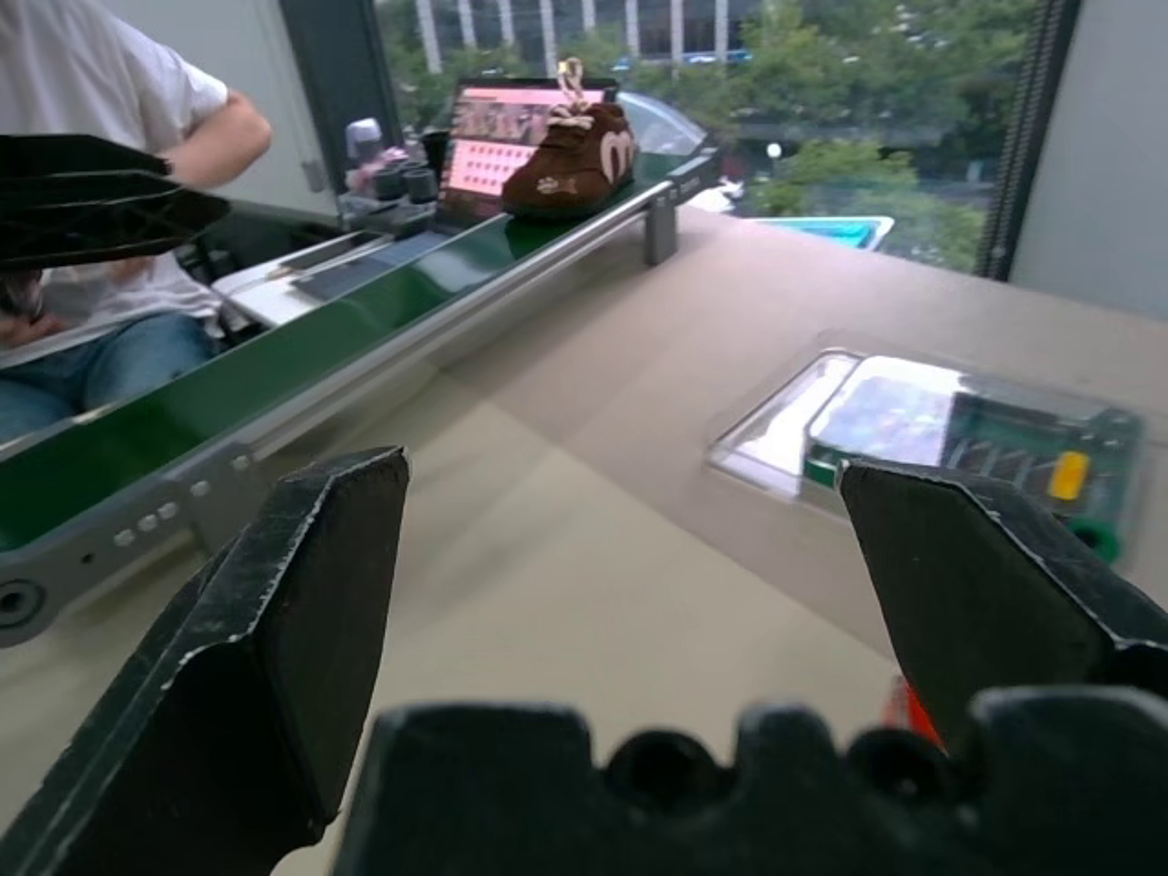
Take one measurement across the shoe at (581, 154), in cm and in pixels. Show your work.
Real size: about 8.9 cm
Edges: (546, 137), (632, 178)
Size in pixels = sqrt((632 - 546)^2 + (178 - 137)^2) = 95 px
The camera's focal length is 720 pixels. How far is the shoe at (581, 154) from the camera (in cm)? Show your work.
Depth = focal length * real size / size in pixels = 720 * 8.9 / 95 = 67.5 cm
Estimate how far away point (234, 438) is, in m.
0.367
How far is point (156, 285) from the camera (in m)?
0.906
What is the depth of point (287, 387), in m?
0.412
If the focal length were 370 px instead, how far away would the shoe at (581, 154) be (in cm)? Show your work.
Depth = focal length * real size / size in pixels = 370 * 8.9 / 95 = 34.7 cm
